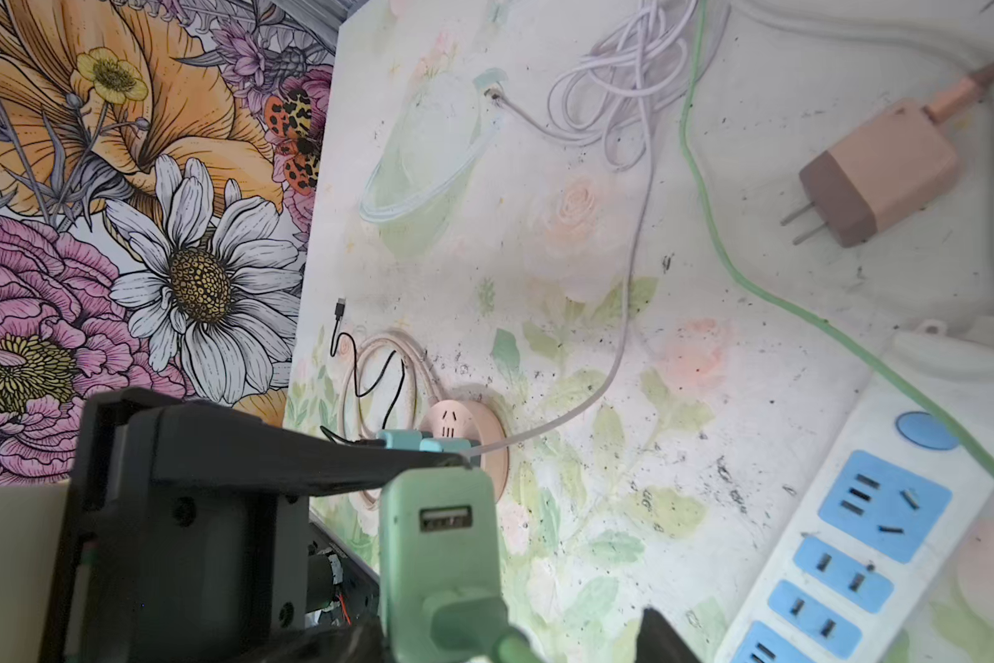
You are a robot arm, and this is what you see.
Query: To be placed on the power strip, does the plug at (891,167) have to go down or up in the frame? Answer in JSON.
Result: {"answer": "down"}
Query: Looking at this image, would you say the plug sits to the right of the gripper? Answer in JSON.
Result: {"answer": true}
Query: is the power strip sitting to the left of the fingers? Answer in JSON.
Result: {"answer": false}
